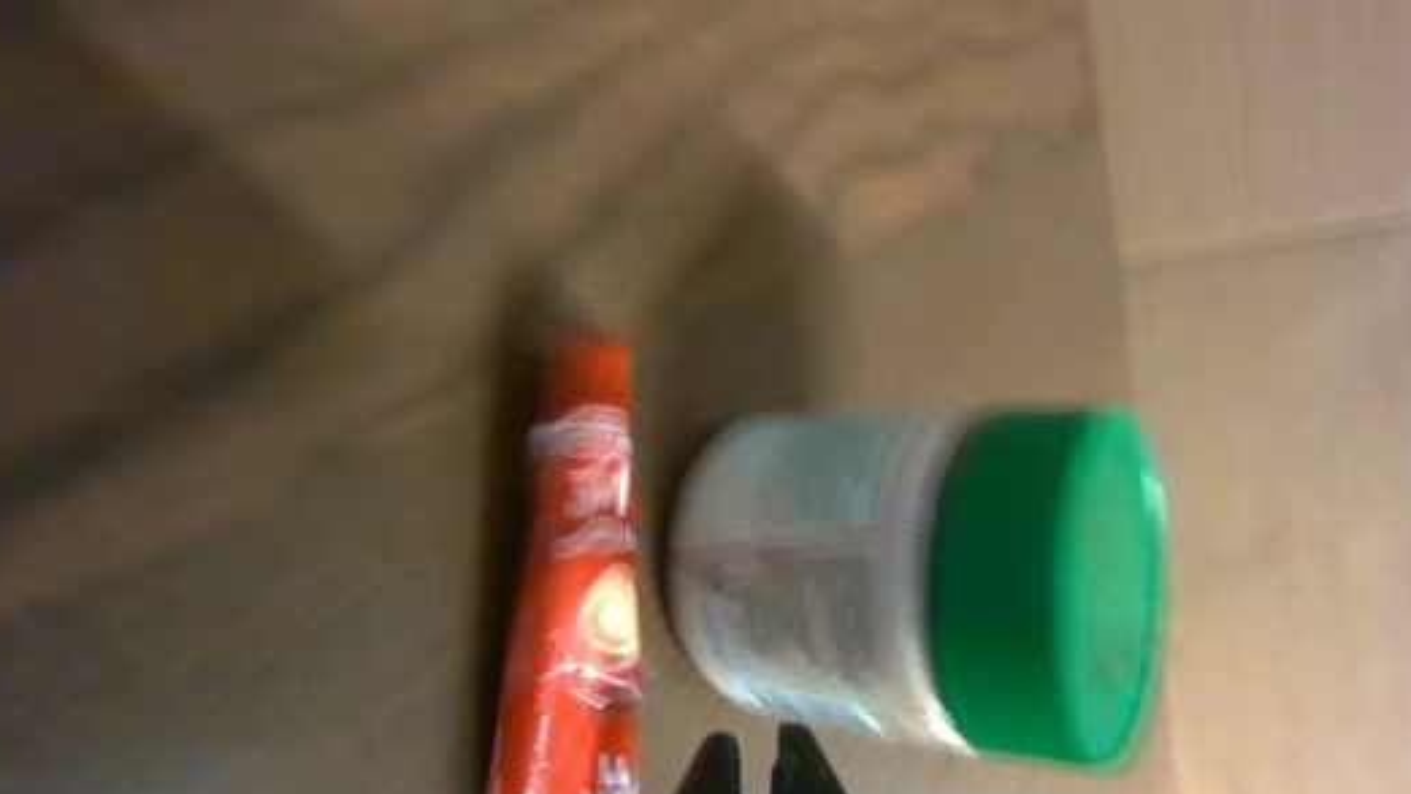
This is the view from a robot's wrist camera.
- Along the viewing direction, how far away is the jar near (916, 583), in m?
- 0.148 meters
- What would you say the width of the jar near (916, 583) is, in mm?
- 59 millimeters
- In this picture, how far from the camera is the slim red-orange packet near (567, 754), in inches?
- 5.7 inches
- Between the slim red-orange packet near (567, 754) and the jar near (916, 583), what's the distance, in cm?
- 6.5 centimeters
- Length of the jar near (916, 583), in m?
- 0.096 meters
